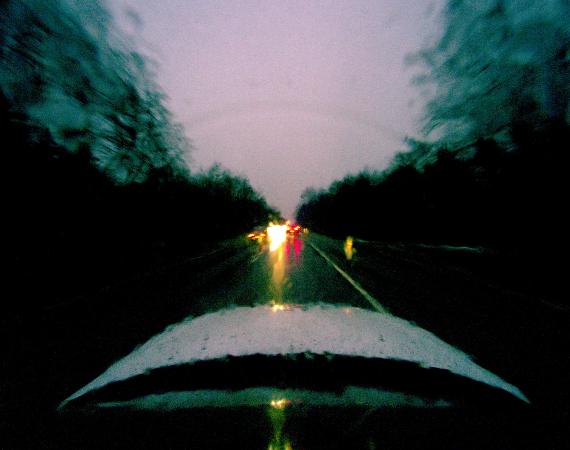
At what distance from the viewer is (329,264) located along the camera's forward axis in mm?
8520

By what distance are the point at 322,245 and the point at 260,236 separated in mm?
8287

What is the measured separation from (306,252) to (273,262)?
347 cm

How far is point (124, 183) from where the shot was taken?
46.9ft

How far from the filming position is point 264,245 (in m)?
22.4

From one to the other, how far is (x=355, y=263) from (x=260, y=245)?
568 inches

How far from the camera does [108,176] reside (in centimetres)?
1365

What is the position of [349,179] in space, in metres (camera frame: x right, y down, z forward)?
(8.65, -6.19, 30.39)

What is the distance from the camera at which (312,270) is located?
7306mm

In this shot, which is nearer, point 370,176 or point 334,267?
point 334,267

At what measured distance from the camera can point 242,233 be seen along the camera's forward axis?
44197 millimetres

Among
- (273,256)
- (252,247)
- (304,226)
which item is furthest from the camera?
(304,226)

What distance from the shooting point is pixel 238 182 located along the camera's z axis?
4816 cm

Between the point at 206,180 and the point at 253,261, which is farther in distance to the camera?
the point at 206,180

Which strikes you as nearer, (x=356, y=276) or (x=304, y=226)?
(x=356, y=276)

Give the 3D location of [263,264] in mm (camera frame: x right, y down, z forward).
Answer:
(-977, 1568, 8319)

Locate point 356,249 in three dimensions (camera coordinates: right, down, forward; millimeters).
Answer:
(2954, 1130, 9301)

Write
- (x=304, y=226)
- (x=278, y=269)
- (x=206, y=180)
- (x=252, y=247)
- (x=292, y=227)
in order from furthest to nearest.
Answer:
(x=206, y=180), (x=304, y=226), (x=292, y=227), (x=252, y=247), (x=278, y=269)

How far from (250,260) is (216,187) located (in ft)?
105

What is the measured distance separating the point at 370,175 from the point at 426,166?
444 inches

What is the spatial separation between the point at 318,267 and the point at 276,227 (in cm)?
4520

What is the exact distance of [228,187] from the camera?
4573 cm

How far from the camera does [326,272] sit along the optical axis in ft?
22.5
